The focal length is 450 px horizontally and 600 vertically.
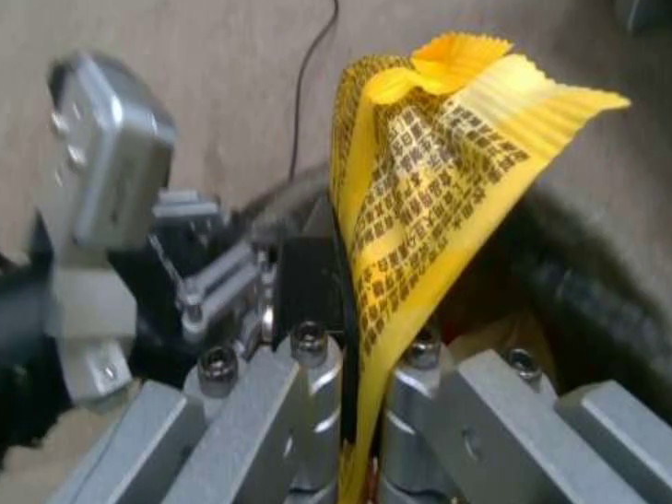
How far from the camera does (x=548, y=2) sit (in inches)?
29.07

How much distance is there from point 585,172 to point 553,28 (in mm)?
217

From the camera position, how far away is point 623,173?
0.598 metres

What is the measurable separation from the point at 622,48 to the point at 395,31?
0.332 m

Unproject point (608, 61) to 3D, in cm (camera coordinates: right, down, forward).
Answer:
(39.5, -20.9, 67.6)

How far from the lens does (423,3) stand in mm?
775

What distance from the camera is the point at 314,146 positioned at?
681 mm

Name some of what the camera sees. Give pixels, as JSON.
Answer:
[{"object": "wrapper", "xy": [418, 187]}]

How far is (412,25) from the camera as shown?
2.479 ft

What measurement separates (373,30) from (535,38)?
25.2cm

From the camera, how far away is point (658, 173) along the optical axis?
0.594 m

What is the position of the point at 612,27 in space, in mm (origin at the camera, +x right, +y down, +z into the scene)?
(415, -256, 699)

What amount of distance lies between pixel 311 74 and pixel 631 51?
476 mm

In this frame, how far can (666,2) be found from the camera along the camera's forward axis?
66.6 cm

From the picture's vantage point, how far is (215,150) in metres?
0.688
